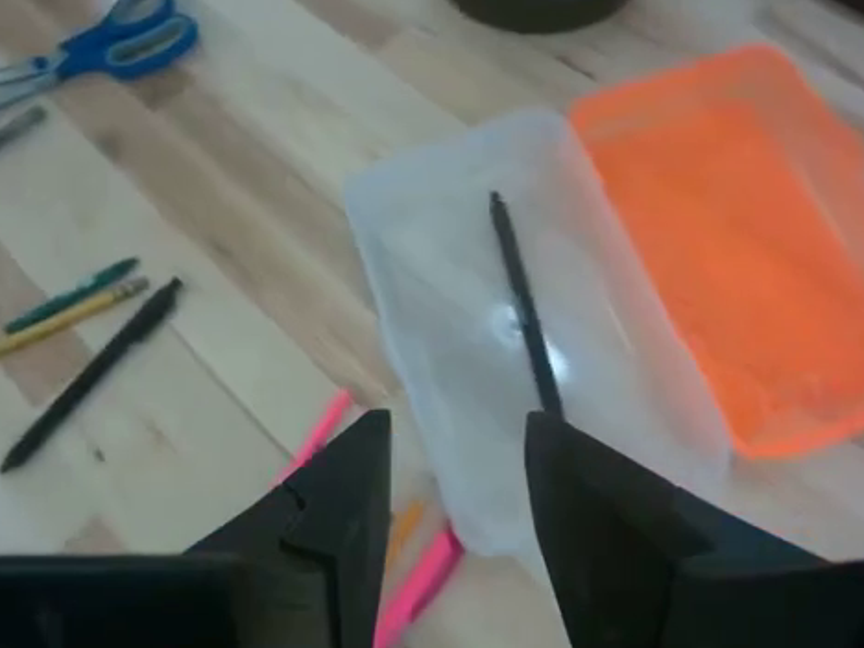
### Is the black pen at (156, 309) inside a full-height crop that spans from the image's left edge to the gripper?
Yes

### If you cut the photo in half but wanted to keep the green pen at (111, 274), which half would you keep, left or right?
Left

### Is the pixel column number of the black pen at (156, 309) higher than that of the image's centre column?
No

